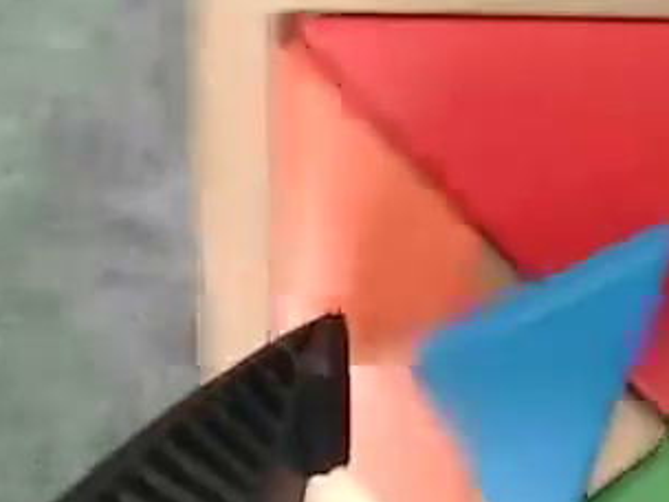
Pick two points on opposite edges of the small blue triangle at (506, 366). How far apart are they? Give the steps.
Real size ≈ 2.3 cm
Edge pixels: (432, 337), (610, 406)
Size in pixels = √((610 − 432)² + (406 − 337)²) = 191 px
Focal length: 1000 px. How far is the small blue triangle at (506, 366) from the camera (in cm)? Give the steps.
Depth = focal length × real size ÷ size in pixels = 1000 × 2.3 ÷ 191 = 12.0 cm
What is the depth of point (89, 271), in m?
0.148
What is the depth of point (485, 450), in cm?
12.7
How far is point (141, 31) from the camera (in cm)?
13.7
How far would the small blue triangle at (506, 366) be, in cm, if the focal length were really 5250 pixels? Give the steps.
Depth = focal length × real size ÷ size in pixels = 5250 × 2.3 ÷ 191 = 63.2 cm
